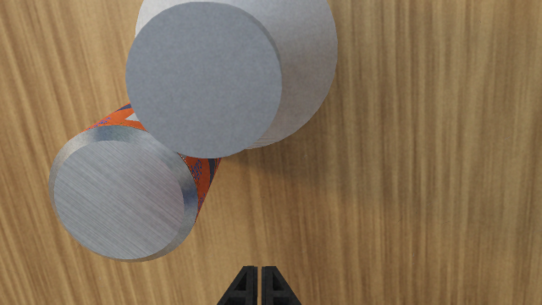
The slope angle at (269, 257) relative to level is 0°.
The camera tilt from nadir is 19°.
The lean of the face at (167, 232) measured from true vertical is 90°.
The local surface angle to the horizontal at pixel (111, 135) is 44°.
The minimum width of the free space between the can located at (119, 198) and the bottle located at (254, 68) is 0.6 cm.
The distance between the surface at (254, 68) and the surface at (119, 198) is 8.8 cm.
